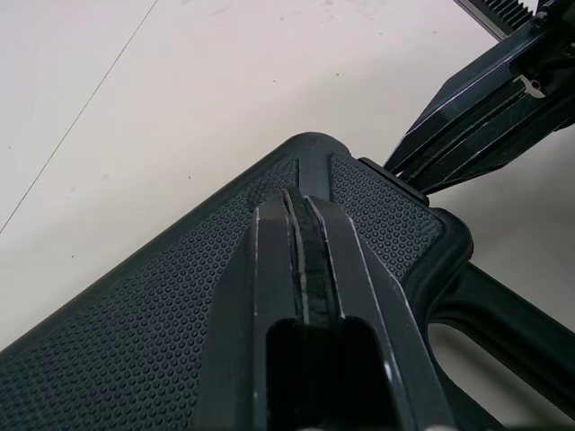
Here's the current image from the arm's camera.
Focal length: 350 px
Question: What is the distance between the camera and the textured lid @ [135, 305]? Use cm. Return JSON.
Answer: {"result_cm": 9.5}

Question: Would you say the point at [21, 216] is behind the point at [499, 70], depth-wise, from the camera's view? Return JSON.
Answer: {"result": true}

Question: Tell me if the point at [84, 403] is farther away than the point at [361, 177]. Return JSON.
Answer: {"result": false}

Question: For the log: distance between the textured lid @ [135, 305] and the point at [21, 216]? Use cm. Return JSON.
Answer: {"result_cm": 11.1}

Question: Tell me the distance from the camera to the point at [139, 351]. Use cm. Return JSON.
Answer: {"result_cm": 8.7}

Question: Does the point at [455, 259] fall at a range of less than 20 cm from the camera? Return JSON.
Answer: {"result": true}

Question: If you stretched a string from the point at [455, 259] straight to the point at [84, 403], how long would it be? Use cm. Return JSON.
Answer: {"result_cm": 9.9}

